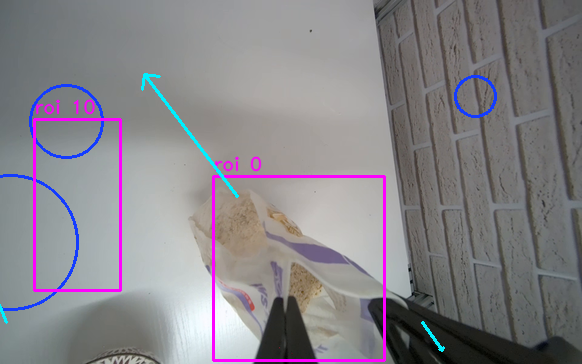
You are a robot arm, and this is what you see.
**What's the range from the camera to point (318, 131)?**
About 0.400 m.

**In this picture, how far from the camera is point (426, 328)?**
About 0.121 m.

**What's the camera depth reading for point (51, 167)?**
About 0.222 m.

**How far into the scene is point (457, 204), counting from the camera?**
About 0.463 m.

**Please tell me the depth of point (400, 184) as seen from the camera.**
About 0.570 m.

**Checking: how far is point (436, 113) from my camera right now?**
About 0.481 m.

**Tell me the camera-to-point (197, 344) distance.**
About 0.275 m.

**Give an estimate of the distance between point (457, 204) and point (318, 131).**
About 0.360 m.

